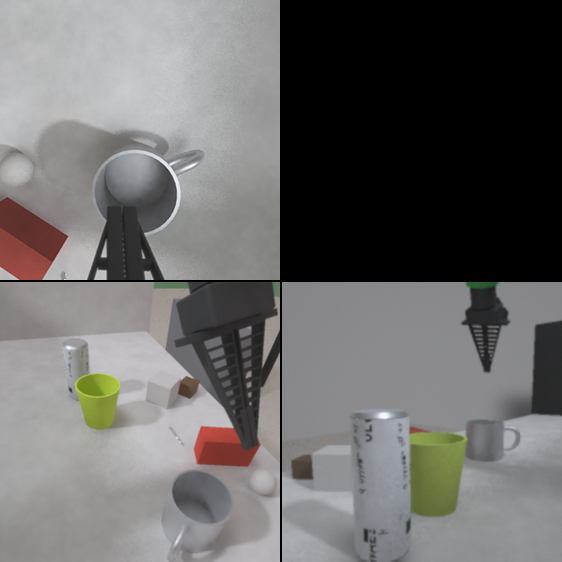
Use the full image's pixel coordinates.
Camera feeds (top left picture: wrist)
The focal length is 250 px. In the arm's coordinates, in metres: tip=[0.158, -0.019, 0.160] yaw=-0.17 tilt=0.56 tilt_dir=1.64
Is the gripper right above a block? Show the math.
Block: pixel (16, 240)
Where the gripper would land: (132, 157)
Gap right in the image ≈ -0.121 m
Gap up in the image ≈ -0.090 m
Image right, in the arm's axes = (cos(yaw), sin(yaw)) = (cos(-0.17), sin(-0.17)) = (0.986, -0.169)
Image up, in the arm's axes = (-sin(yaw), cos(yaw)) = (0.169, 0.986)
Move = gap right × image right + gap up × image up = -0.121 × (0.986, -0.169) + (-0.090) × (0.169, 0.986) = (-0.135, -0.068) m
Goal = tip + move = (0.158, -0.019) + (-0.135, -0.068) = (0.023, -0.087) m
Length of the move = √((-0.135)² + (-0.068)²) = 0.151 m
Lined up (within 0.02 m)? 0.151 ≥ 0.02, so no
